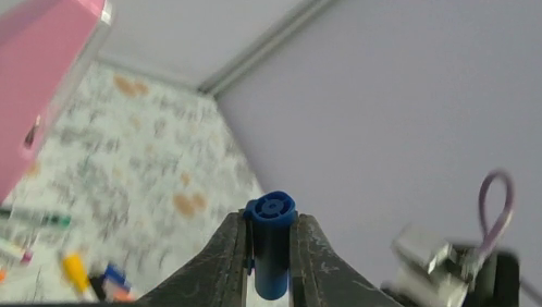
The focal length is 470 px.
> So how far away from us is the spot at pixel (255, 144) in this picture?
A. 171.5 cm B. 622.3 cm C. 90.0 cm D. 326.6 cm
C.
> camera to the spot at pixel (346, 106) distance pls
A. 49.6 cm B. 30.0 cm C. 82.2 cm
C.
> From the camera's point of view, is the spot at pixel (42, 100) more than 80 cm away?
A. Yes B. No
B.
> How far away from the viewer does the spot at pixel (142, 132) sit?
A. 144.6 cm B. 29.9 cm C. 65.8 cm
C.
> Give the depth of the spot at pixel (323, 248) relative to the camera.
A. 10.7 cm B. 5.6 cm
A.
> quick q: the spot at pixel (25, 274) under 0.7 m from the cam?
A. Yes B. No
A.
